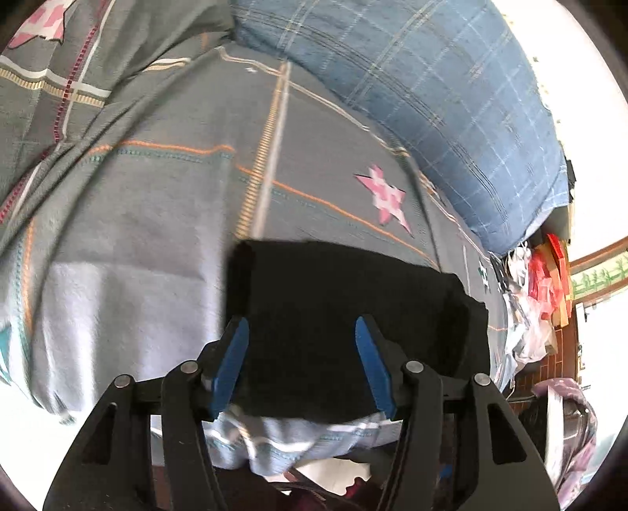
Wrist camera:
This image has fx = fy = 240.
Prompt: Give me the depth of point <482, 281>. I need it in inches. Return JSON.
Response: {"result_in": 17.8}

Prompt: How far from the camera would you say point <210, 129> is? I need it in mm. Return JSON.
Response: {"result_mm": 178}

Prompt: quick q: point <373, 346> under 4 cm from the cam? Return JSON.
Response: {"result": false}

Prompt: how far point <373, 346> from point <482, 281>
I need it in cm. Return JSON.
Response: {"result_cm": 53.9}

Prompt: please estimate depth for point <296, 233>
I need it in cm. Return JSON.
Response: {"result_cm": 19.6}

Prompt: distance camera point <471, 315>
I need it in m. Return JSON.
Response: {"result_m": 0.250}

